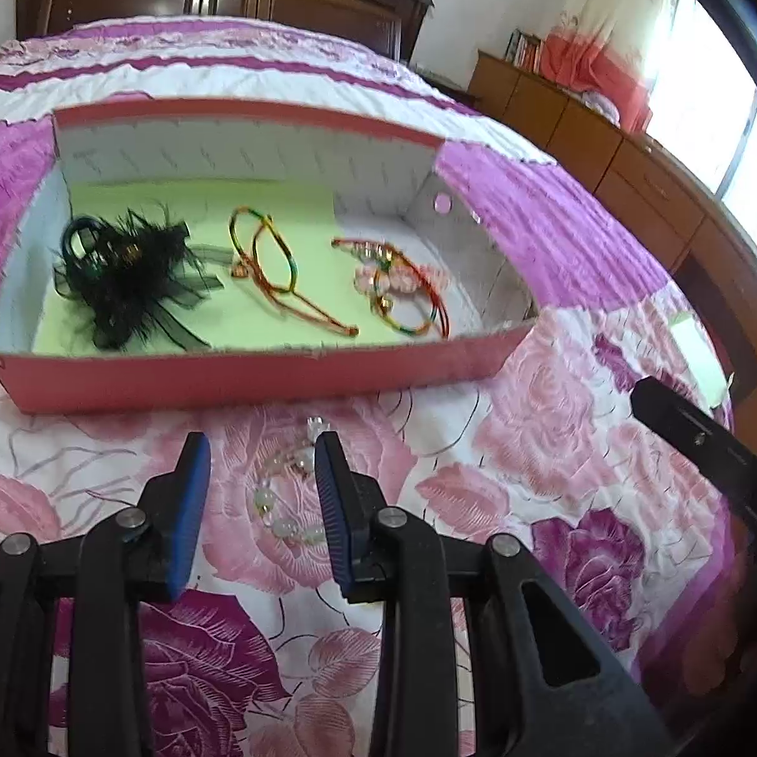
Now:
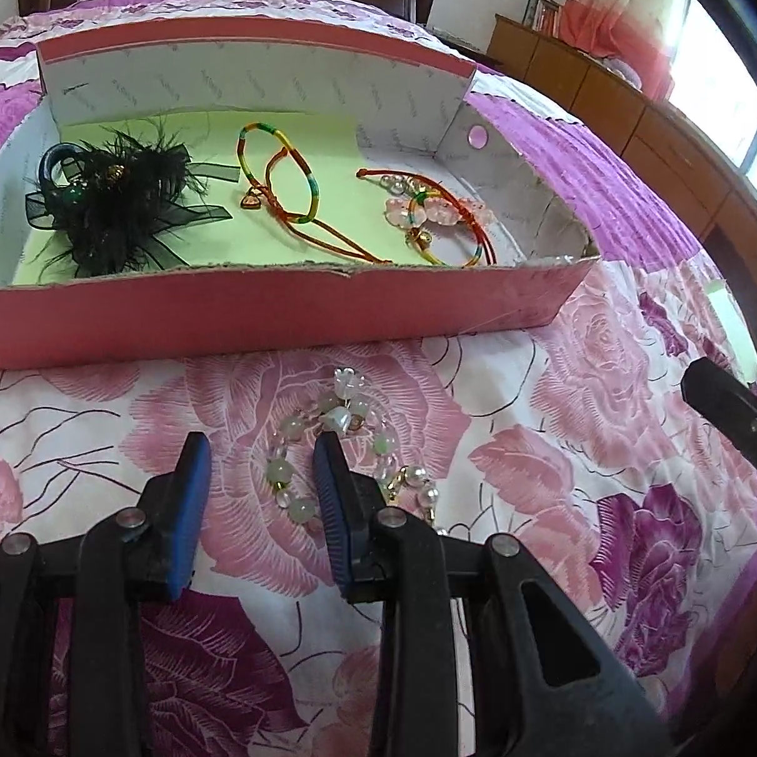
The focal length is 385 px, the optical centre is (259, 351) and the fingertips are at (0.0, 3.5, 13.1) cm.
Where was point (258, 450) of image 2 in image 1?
[249, 479]
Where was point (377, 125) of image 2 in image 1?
[353, 193]
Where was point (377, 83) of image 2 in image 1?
[354, 155]
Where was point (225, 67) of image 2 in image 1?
[221, 143]
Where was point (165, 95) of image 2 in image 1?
[166, 164]
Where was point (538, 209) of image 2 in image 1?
[492, 272]
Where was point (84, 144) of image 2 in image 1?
[101, 220]
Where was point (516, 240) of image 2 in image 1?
[471, 299]
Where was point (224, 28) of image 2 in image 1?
[221, 108]
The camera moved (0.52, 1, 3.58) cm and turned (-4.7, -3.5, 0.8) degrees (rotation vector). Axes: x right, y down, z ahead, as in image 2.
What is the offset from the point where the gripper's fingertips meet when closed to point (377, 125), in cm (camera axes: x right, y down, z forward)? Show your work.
In image 1: (353, 193)
Lens distortion: too large to triangulate
Depth: about 22.0 cm
Right of the camera: about 8.1 cm
Down from the camera: about -15.3 cm
Offset = (right, down, depth) - fingertips = (8.1, -15.3, 22.0) - (0.0, 3.5, 13.1) = (8.1, -18.8, 8.9) cm
Between the fingers? no
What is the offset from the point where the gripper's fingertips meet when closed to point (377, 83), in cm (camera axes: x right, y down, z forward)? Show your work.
In image 1: (354, 155)
Lens distortion: too large to triangulate
Depth: about 18.9 cm
Right of the camera: about 7.4 cm
Down from the camera: about -16.7 cm
Offset = (right, down, depth) - fingertips = (7.4, -16.7, 18.9) - (0.0, 3.5, 13.1) = (7.4, -20.2, 5.8) cm
Between the fingers? no
